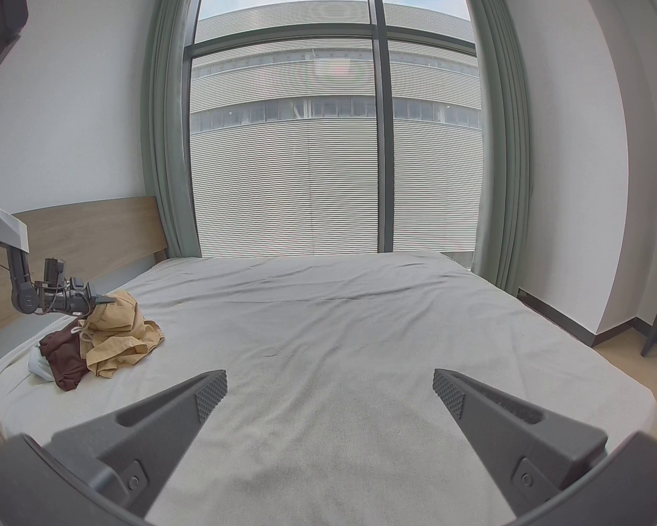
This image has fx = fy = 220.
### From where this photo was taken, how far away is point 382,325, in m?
about 0.653 m

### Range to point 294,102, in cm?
about 133.9 cm

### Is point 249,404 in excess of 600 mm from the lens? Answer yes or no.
no

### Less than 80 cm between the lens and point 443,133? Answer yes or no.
no

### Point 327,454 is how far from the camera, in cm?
about 29.1 cm

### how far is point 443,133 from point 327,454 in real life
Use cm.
about 176.2 cm

